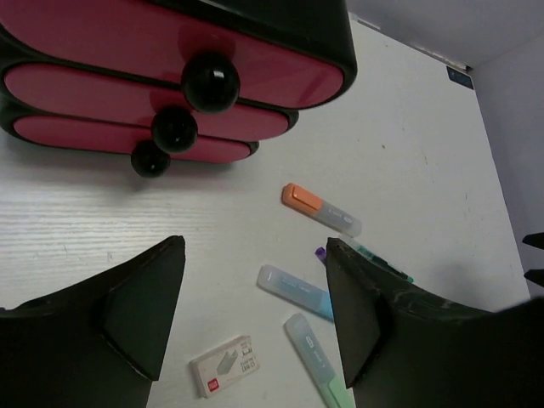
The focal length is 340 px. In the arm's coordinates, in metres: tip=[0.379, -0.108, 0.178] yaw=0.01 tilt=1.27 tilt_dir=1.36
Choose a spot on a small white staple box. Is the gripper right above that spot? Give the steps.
Small white staple box: pixel (225, 365)
Spot straight below the gripper: (149, 278)
Error right in the image: about 0.067 m
Error up in the image: about -0.070 m
Image right, in the arm's axes = (cos(yaw), sin(yaw)) = (cos(0.01), sin(0.01)) = (1.000, 0.010)
Image up, in the arm's axes = (-sin(yaw), cos(yaw)) = (-0.010, 1.000)
Move = error right * image right + error up * image up = 0.067 * (1.000, 0.010) + (-0.070) * (-0.010, 1.000) = (0.068, -0.069) m
Target = tip + move = (0.379, -0.108) + (0.068, -0.069) = (0.447, -0.177) m
Distance to move = sqrt(0.068^2 + (-0.069)^2) = 0.097 m
Lined up (within 0.02 m)? 0.097 >= 0.02, so no
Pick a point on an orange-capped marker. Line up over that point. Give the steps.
Orange-capped marker: pixel (299, 199)
Spot straight below the gripper: (149, 278)
Error right in the image: about 0.147 m
Error up in the image: about 0.093 m
Image right, in the arm's axes = (cos(yaw), sin(yaw)) = (cos(0.01), sin(0.01)) = (1.000, 0.010)
Image up, in the arm's axes = (-sin(yaw), cos(yaw)) = (-0.010, 1.000)
Move = error right * image right + error up * image up = 0.147 * (1.000, 0.010) + 0.093 * (-0.010, 1.000) = (0.146, 0.094) m
Target = tip + move = (0.379, -0.108) + (0.146, 0.094) = (0.525, -0.014) m
Distance to move = sqrt(0.146^2 + 0.094^2) = 0.174 m
Lined up to begin with (within 0.02 m)? 0.174 >= 0.02, so no
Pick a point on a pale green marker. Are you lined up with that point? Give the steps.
Pale green marker: pixel (331, 387)
Spot straight below the gripper: (149, 278)
Error right in the image: about 0.201 m
Error up in the image: about -0.102 m
Image right, in the arm's axes = (cos(yaw), sin(yaw)) = (cos(0.01), sin(0.01)) = (1.000, 0.010)
Image up, in the arm's axes = (-sin(yaw), cos(yaw)) = (-0.010, 1.000)
Move = error right * image right + error up * image up = 0.201 * (1.000, 0.010) + (-0.102) * (-0.010, 1.000) = (0.202, -0.100) m
Target = tip + move = (0.379, -0.108) + (0.202, -0.100) = (0.581, -0.208) m
Distance to move = sqrt(0.202^2 + (-0.100)^2) = 0.225 m
Lined up (within 0.02 m)? 0.225 >= 0.02, so no
